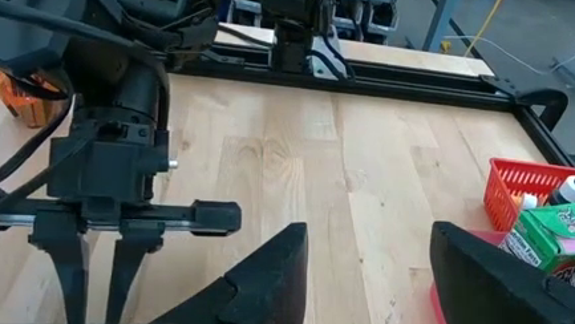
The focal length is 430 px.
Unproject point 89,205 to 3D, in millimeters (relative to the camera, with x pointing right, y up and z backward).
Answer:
(-117, -26, -267)

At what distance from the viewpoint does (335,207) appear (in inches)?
17.71

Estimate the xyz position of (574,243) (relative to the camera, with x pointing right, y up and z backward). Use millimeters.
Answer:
(202, -58, -285)

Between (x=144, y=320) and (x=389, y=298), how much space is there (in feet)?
0.661

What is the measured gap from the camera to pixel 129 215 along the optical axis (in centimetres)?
29.0

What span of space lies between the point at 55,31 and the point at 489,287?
23.8 centimetres

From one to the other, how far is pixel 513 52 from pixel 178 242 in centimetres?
318.8

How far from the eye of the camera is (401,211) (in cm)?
45.7

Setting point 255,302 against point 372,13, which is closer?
point 255,302

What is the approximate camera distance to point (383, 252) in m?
0.412

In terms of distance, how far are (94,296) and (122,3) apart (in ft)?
0.714

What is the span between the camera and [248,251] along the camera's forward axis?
15.48 inches

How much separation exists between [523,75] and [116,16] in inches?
117.40

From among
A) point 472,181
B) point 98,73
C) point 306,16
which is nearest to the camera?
point 98,73

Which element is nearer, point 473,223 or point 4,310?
point 4,310

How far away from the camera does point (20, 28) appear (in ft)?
0.771

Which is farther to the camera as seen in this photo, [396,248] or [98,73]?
[396,248]

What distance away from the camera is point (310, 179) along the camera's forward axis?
47.8 cm

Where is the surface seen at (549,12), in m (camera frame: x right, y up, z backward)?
(2.472, 1.414, -3.858)

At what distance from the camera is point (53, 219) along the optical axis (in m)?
0.273

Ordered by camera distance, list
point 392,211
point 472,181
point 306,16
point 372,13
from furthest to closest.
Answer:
point 372,13
point 306,16
point 472,181
point 392,211

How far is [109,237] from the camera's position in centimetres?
38.9

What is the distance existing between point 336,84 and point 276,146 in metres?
0.166
